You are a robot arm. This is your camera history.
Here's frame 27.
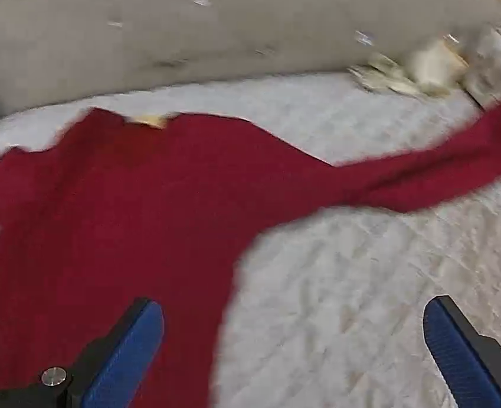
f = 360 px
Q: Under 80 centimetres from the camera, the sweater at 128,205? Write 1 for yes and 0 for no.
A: 1
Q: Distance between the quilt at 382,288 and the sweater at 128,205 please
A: 29.5 centimetres
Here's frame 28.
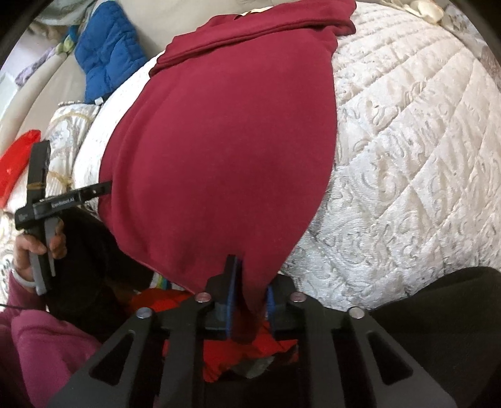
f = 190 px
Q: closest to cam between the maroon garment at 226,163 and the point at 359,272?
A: the point at 359,272
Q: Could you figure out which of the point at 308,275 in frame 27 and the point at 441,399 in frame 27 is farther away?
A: the point at 308,275 in frame 27
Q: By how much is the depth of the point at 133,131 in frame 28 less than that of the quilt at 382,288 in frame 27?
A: 11.0 centimetres
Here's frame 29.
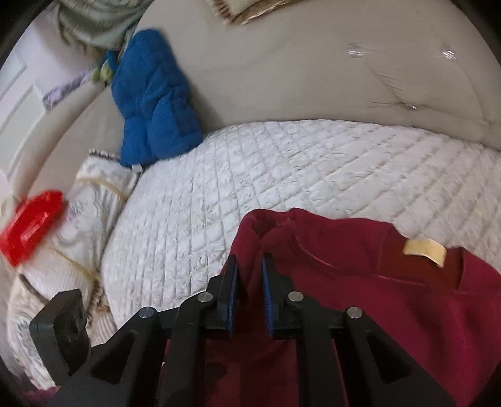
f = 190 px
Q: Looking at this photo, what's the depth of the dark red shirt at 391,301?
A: 11.3 centimetres
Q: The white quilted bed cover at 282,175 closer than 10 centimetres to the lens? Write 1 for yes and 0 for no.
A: 0
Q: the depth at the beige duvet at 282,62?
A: 27.3 centimetres
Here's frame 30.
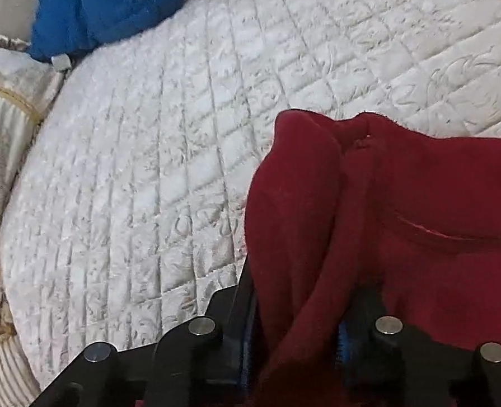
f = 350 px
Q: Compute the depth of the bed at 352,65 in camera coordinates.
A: 22.7 centimetres
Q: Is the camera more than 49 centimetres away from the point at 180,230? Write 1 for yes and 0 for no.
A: 0
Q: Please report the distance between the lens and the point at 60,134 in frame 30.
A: 46.5 centimetres
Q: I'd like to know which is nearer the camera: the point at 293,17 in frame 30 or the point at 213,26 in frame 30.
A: the point at 293,17 in frame 30
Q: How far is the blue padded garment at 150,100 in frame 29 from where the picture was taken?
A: 44.6 centimetres
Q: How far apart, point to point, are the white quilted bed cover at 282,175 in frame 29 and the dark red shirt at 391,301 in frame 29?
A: 22.0 centimetres
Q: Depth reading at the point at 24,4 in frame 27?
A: 56.0 centimetres
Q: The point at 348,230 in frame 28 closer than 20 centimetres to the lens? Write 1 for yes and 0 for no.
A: 1
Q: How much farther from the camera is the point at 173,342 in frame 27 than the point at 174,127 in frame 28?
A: 13.1 centimetres
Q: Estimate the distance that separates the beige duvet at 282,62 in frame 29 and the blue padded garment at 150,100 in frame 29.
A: 39.9 centimetres
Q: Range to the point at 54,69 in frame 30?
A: 58.2 centimetres
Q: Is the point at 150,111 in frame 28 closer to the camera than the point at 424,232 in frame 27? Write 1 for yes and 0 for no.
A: 1
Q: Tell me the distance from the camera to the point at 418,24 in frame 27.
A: 49.5 centimetres
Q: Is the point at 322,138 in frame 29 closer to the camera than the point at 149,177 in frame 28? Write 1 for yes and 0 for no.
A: 0
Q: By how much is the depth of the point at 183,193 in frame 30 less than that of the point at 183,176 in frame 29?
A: 17.5 centimetres
